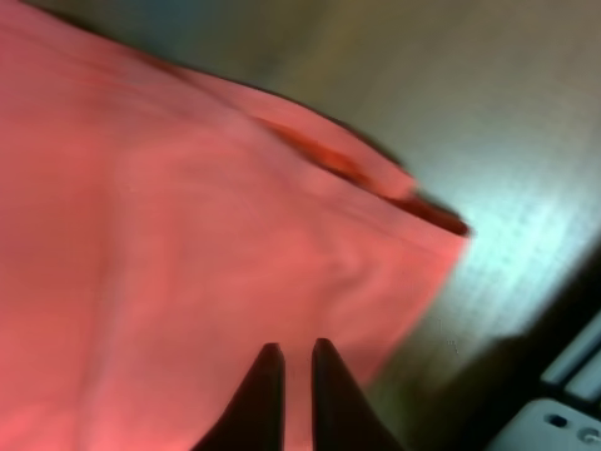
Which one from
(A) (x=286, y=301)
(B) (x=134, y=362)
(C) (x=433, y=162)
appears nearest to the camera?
(C) (x=433, y=162)

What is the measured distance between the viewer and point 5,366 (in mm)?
265

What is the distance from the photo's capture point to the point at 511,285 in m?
0.203

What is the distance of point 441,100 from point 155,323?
0.603 ft

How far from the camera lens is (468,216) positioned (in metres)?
0.193

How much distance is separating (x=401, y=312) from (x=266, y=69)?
13.2 cm

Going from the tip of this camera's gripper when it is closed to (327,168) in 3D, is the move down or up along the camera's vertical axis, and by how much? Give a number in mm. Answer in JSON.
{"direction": "up", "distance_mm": 61}

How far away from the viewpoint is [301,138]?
0.188m

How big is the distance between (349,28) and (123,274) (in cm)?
16.5

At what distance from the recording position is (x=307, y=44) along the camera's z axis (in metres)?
0.174

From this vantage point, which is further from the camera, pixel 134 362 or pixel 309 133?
pixel 134 362

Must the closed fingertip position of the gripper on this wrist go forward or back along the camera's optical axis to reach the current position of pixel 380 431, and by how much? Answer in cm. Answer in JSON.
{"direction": "back", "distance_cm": 3.7}

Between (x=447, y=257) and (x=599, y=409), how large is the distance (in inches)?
3.96

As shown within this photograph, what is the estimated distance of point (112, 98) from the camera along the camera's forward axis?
18.5cm

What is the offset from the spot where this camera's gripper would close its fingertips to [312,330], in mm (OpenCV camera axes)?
(8, 21, 121)

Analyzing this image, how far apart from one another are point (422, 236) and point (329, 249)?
0.044m

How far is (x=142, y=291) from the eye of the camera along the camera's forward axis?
0.216 meters

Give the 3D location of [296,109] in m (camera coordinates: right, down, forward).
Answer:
(-0.002, -0.053, 0.184)

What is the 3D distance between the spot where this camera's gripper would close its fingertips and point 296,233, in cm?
11.1

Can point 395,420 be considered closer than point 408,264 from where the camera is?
No

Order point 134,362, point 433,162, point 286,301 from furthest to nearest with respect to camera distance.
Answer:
1. point 134,362
2. point 286,301
3. point 433,162

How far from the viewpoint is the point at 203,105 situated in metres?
0.182

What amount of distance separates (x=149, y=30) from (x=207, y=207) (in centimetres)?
8.3

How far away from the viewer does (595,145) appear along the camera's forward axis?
6.88 inches

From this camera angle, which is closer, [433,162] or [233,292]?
[433,162]

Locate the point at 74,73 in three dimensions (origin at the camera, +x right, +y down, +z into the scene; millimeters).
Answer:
(-105, -71, 186)

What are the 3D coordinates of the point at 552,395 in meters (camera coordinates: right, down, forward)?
(0.122, 0.082, 0.196)
